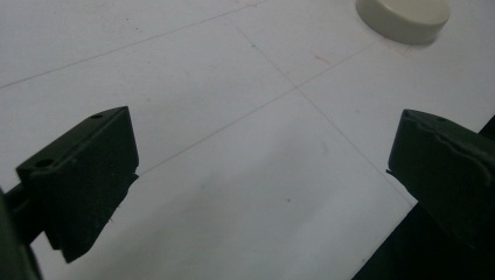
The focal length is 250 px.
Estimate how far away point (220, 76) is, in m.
0.18
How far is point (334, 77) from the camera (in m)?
0.20
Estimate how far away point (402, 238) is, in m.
0.14
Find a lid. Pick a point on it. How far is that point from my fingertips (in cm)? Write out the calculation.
Where the fingertips would meet: at (258, 129), depth ≈ 10.8 cm
Lid: at (404, 19), depth ≈ 22.1 cm
Ahead = object depth − fingertip depth = 22.1 − 10.8 = 11.3 cm
Right of the fingertips ≈ 13.3 cm
Down from the fingertips ≈ -10.2 cm
Distance = √(ahead² + right² + down²) = √(11.3² + 13.3² + (-10.2)²) = 20.2 cm
